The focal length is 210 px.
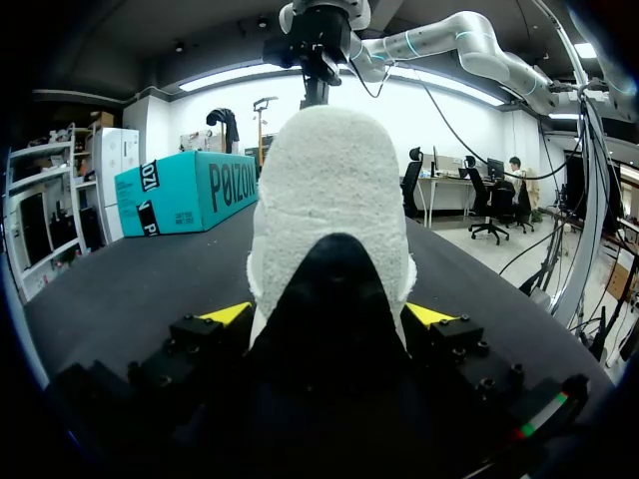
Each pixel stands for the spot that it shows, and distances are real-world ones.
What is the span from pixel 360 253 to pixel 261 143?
267.5 cm

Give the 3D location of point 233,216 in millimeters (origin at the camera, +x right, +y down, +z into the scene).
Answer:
(-223, -47, 484)

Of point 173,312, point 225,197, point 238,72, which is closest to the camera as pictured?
point 173,312

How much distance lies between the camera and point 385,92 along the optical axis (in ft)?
8.70

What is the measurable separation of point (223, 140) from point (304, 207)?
9.625ft

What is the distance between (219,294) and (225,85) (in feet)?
12.27

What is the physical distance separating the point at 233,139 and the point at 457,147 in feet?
11.85

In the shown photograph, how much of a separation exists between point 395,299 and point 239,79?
3678 millimetres

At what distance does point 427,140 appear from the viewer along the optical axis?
114.21 inches

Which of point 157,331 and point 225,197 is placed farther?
point 225,197

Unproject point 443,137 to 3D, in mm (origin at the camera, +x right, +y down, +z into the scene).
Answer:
(2040, -1665, 2883)

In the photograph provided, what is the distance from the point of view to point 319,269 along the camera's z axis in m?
0.07

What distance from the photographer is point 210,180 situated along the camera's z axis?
37.6cm

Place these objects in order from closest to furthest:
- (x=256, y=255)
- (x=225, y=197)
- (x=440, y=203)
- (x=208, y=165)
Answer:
(x=256, y=255)
(x=208, y=165)
(x=225, y=197)
(x=440, y=203)

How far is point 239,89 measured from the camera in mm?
2571

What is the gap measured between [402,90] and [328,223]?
3676 mm

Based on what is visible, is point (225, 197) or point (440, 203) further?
point (440, 203)

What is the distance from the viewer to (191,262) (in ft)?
0.74

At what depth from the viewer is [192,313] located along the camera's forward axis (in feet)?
0.44

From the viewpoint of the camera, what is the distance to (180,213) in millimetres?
341

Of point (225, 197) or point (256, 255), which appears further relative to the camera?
point (225, 197)

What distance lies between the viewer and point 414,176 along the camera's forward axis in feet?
6.94

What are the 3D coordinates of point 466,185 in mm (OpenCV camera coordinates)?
(2549, -890, 3057)
